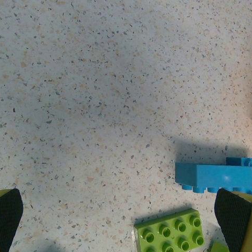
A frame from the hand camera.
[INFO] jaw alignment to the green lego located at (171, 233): Right by 46 millimeters / down by 89 millimeters.
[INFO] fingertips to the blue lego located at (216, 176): 119 millimeters.
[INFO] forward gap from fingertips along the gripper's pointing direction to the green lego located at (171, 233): 47 millimeters.
